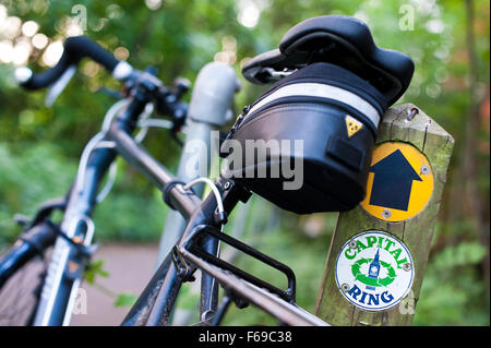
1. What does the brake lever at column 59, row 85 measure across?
1.9 centimeters
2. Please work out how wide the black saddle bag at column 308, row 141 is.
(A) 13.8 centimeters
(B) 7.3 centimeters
A
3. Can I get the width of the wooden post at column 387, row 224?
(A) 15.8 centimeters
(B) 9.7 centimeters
B
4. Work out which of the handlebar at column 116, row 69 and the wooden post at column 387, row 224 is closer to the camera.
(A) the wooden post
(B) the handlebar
A
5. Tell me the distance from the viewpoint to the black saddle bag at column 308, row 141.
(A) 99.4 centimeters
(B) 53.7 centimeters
B
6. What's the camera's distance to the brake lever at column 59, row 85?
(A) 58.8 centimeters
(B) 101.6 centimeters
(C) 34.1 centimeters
B
